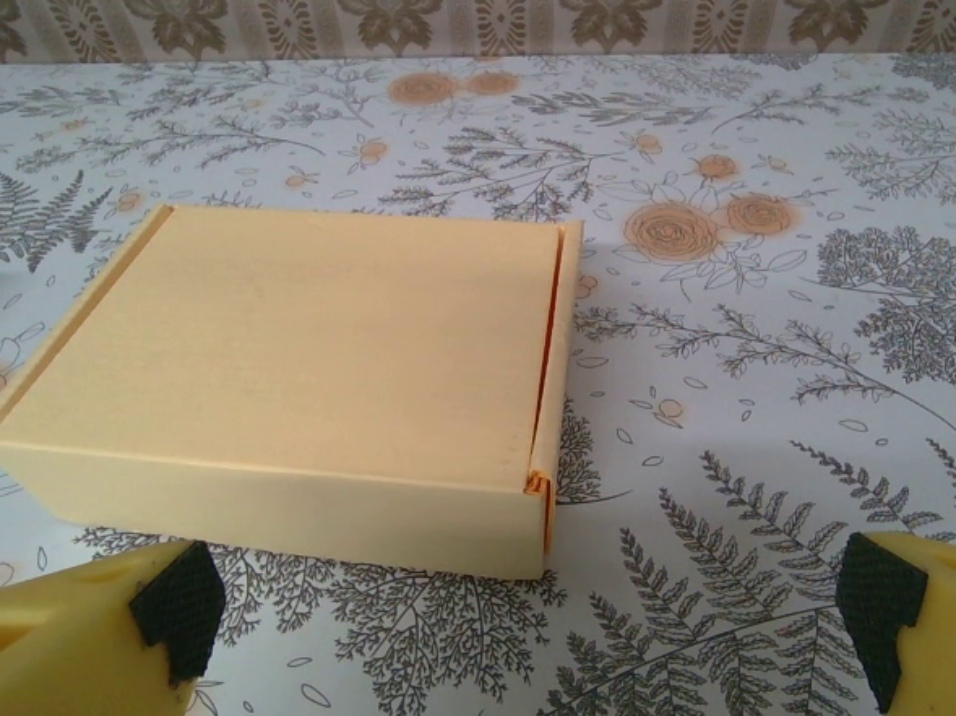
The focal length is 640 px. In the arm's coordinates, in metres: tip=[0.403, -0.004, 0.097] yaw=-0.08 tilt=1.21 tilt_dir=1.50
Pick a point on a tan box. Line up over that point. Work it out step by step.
Tan box: at (315, 383)
Spot straight below the gripper: (541, 712)
Error right in the image ≈ -0.058 m
Error up in the image ≈ 0.069 m
Image right, in the arm's axes = (cos(yaw), sin(yaw)) = (cos(-0.08), sin(-0.08)) = (0.997, -0.080)
Image up, in the arm's axes = (-sin(yaw), cos(yaw)) = (0.080, 0.997)
Move = error right × image right + error up × image up = -0.058 × (0.997, -0.080) + 0.069 × (0.080, 0.997) = (-0.052, 0.073) m
Goal = tip + move = (0.403, -0.004) + (-0.052, 0.073) = (0.351, 0.069) m
Distance to move = √((-0.052)² + 0.073²) = 0.090 m
Lined up before the move (within 0.02 m)? 0.090 ≥ 0.02, so no
